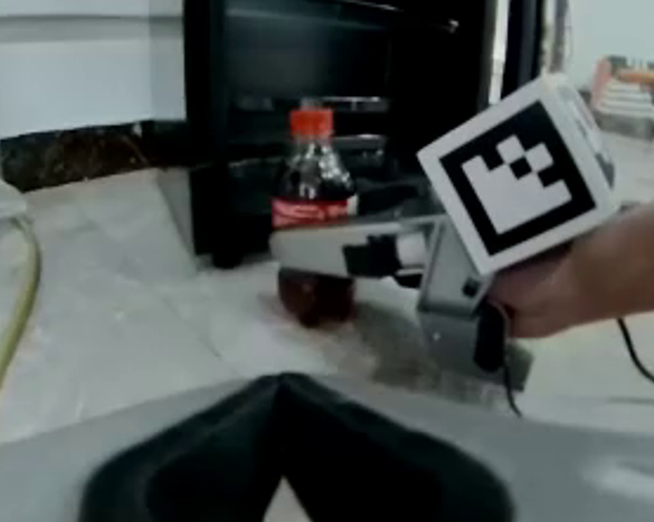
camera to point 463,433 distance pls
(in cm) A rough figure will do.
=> 8 cm
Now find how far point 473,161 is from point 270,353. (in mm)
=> 186 mm
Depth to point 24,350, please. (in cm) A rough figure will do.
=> 21 cm
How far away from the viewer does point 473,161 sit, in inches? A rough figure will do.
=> 6 in
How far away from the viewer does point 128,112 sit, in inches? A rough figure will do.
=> 23 in
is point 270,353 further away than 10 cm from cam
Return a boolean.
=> True
